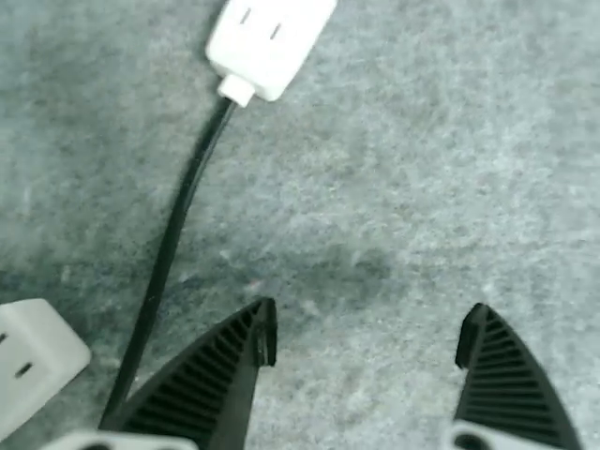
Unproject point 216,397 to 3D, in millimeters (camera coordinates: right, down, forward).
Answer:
(-20, 37, 90)

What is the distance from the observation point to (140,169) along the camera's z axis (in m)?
0.16

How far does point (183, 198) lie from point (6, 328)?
0.220ft

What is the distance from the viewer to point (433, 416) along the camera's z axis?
14.5cm

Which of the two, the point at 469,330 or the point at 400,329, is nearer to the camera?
the point at 469,330

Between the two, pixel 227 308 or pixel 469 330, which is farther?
pixel 227 308

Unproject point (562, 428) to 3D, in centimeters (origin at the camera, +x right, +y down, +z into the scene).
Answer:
(4.5, 3.6, 7.5)

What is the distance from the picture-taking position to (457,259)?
152 millimetres

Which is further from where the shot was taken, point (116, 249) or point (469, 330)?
point (116, 249)

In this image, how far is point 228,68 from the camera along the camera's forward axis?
15.0cm

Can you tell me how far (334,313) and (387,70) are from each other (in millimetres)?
93

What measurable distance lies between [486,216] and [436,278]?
2.9cm

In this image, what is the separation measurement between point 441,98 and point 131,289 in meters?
0.13

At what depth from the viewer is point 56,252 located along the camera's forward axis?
0.507 feet

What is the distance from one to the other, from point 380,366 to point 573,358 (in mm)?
67

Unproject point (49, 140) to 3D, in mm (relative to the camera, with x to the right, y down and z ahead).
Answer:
(-98, -32, 160)

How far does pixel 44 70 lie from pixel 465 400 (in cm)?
18.1

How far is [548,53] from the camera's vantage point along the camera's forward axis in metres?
0.16

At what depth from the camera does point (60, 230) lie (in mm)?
156

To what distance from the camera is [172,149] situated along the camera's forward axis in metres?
0.16

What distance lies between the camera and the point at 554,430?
75mm
